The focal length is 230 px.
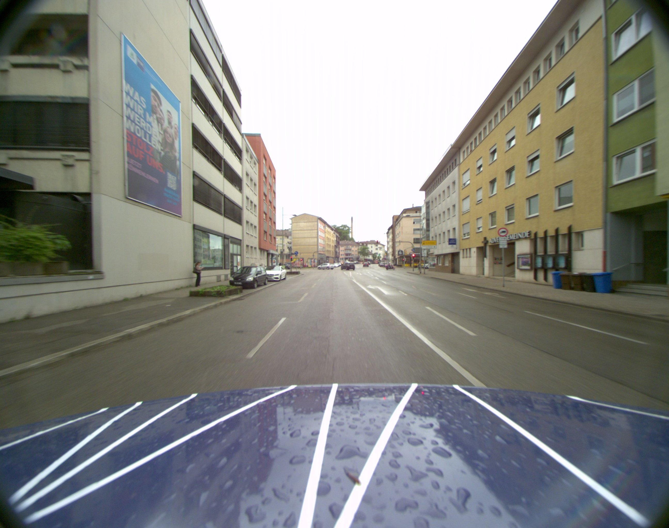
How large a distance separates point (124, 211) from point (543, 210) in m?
22.6

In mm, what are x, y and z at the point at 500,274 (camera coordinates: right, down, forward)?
(15194, 729, 21697)

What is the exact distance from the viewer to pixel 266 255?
35.8 meters

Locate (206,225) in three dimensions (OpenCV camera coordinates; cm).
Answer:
(-935, -297, 1704)

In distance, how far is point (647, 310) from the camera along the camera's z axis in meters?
8.02

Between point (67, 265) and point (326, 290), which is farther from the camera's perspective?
point (326, 290)

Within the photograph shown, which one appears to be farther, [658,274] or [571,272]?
[571,272]

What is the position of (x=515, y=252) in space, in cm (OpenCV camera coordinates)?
(1644, -132, 2151)

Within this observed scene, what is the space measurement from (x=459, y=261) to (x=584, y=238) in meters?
17.6

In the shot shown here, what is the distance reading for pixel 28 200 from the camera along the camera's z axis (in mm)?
7268

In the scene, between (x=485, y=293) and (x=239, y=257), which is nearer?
(x=485, y=293)

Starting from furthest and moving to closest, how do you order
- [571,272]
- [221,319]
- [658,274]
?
[571,272] → [658,274] → [221,319]

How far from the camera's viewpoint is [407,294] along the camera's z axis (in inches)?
471

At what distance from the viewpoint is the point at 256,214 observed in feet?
101

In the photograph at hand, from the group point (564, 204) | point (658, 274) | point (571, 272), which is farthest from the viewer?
point (564, 204)

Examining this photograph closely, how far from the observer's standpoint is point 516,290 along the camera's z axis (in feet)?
45.9

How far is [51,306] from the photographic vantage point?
7.06 m

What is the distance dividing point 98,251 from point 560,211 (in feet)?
73.9

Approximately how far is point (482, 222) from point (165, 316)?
1019 inches

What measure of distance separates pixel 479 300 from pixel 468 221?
18790mm

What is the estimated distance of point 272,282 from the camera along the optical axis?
20.6m

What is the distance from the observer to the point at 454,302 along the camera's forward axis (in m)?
9.67

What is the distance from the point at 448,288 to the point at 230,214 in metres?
19.3
